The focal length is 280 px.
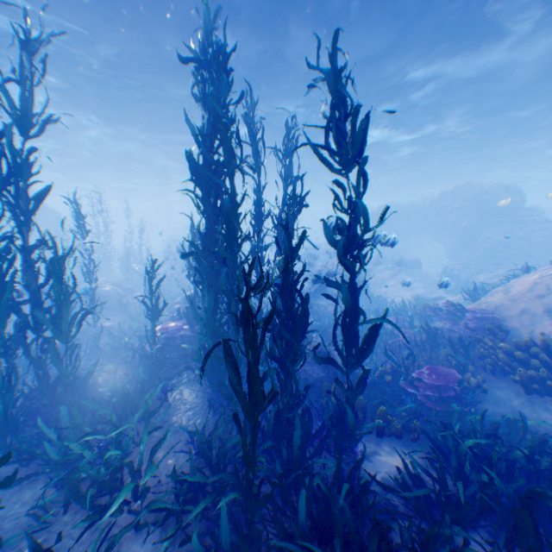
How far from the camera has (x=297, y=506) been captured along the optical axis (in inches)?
156

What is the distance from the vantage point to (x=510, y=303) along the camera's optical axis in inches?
352

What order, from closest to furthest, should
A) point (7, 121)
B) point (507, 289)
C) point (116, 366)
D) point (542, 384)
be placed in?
point (542, 384) → point (116, 366) → point (507, 289) → point (7, 121)

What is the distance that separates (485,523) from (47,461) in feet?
22.7

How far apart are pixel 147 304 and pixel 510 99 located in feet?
74.1

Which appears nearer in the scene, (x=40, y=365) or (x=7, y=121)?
(x=40, y=365)

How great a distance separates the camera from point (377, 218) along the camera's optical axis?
31.0 metres

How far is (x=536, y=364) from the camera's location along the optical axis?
6734 millimetres

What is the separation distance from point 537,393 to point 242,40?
1561 centimetres

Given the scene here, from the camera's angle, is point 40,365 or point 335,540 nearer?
point 335,540

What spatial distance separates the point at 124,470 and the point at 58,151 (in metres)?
31.0

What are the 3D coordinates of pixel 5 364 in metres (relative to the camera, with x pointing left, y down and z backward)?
(8.52, 2.79, -8.70)

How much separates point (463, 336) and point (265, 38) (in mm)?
13919

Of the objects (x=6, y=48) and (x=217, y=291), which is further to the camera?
(x=6, y=48)

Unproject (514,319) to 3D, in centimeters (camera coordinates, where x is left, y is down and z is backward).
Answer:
(-731, 134, -846)

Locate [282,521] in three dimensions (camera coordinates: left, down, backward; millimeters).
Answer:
(-84, 3197, -3596)

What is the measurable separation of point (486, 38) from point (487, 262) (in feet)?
58.5

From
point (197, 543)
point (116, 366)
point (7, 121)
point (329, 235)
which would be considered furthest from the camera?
point (7, 121)

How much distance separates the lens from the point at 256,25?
10781 millimetres

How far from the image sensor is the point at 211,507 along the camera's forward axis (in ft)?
13.6

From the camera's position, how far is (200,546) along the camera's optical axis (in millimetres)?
3193

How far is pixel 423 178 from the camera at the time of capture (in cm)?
3678

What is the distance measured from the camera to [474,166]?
31.0 m
